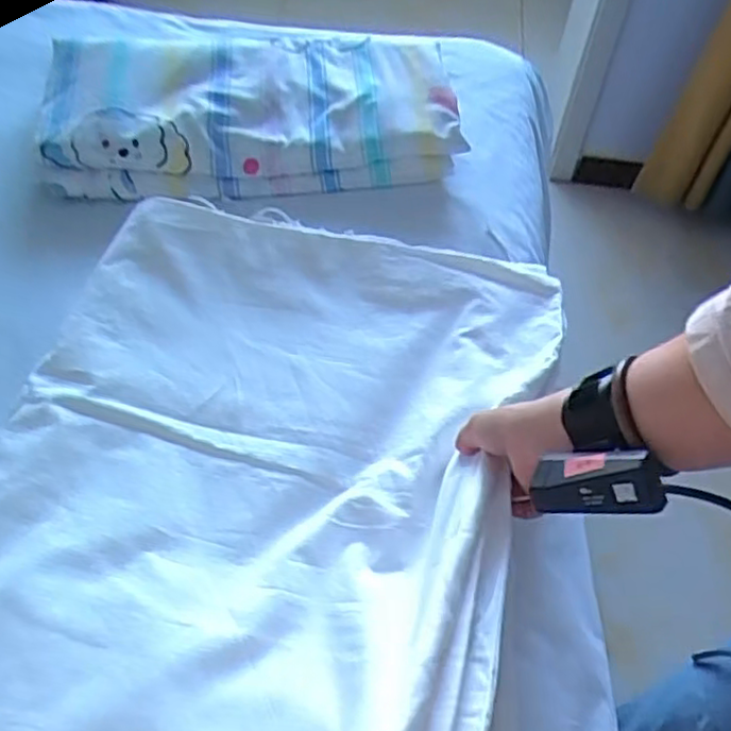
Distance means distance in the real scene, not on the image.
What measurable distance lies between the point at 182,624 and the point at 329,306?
336 mm

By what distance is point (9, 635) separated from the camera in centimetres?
49.8

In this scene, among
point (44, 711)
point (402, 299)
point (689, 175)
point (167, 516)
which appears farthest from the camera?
point (689, 175)

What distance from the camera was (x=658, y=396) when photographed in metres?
0.406

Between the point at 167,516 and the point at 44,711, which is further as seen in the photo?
the point at 167,516

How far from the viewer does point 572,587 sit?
614 millimetres

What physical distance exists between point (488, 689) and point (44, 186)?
69.3 cm

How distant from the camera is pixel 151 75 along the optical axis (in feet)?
2.891

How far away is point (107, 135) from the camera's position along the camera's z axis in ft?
2.635

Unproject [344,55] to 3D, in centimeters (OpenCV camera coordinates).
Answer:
(-2.6, -38.7, 93.0)

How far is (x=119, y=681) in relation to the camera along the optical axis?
1.569ft

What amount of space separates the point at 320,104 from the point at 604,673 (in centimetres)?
66.6

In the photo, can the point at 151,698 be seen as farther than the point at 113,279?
No

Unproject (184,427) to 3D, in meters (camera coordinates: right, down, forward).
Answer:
(-0.155, 0.053, 0.635)

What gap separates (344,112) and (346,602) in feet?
1.853

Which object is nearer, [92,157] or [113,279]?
[113,279]

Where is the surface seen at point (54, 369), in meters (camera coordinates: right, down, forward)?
(-0.273, 0.003, 0.653)

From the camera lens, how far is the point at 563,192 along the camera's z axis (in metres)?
1.817

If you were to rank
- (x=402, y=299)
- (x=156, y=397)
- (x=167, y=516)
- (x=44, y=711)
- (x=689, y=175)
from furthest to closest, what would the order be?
1. (x=689, y=175)
2. (x=402, y=299)
3. (x=156, y=397)
4. (x=167, y=516)
5. (x=44, y=711)

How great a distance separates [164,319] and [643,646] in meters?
0.962

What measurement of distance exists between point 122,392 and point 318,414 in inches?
6.66

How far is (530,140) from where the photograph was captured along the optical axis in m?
1.011

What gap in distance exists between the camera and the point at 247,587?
54.5cm
